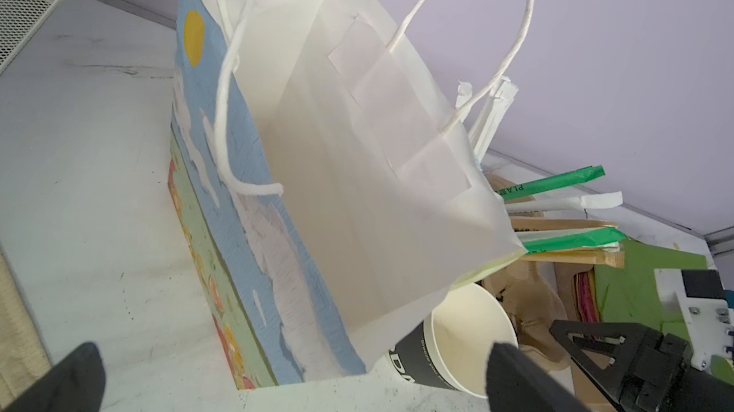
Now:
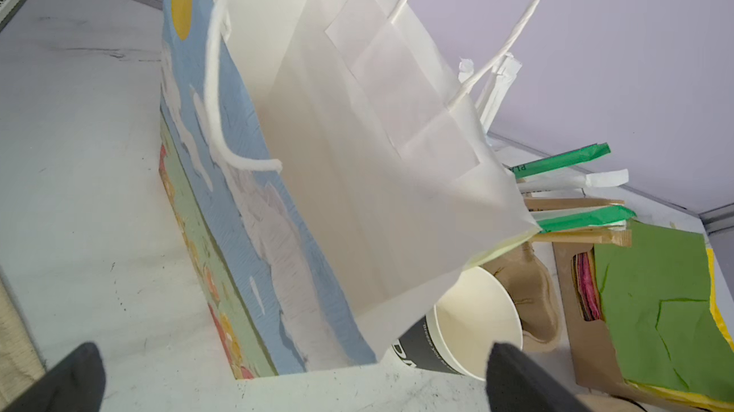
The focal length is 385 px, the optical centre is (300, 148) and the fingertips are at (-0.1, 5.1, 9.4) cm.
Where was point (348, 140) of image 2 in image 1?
[349, 159]
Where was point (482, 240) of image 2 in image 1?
[471, 260]
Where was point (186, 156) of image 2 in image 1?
[195, 173]
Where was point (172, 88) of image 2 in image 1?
[183, 109]
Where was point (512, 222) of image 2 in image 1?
[500, 243]
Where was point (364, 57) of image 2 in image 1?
[364, 82]
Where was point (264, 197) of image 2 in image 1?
[266, 216]
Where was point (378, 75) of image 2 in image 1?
[377, 99]
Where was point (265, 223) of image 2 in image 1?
[267, 240]
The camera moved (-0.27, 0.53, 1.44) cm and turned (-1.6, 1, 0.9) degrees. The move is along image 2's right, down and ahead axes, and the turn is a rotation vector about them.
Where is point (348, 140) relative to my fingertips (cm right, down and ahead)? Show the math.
Match in image 1: (349, 159)
Lens distortion: small
With the camera's turn undone = (349, 159) rotated by (1.6, -1, -0.9) degrees = (342, 148)
Disparity in y = 148 - 140 = 8 px, too small to triangulate
Estimated depth ≈ 29.4 cm
Right of the camera = (x - centre x) × depth / focal length = (348 - 300) × 29.4 / 385 = 3.7 cm
Down from the camera = (y - centre y) × depth / focal length = (140 - 148) × 29.4 / 385 = -0.6 cm
From the fingertips = (right, down, depth) - fingertips = (3.7, -0.6, 29.4) - (-0.1, 5.1, 9.4) = (3.8, -5.7, 20.0) cm
Between the fingers? no
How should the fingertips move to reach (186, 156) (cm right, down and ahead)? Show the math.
Match in image 1: (195, 173)
Lens distortion: small
With the camera's turn undone = (195, 173) rotated by (1.6, -1, -0.9) degrees = (188, 164)
Disparity in y = 164 - 156 = 8 px, too small to triangulate
Estimated depth ≈ 27.0 cm
Right of the camera = (x - centre x) × depth / focal length = (186 - 300) × 27.0 / 385 = -8.0 cm
Down from the camera = (y - centre y) × depth / focal length = (156 - 148) × 27.0 / 385 = 0.6 cm
From the fingertips = (right, down, depth) - fingertips = (-8.0, 0.6, 27.0) - (-0.1, 5.1, 9.4) = (-7.9, -4.5, 17.6) cm
Between the fingers? no
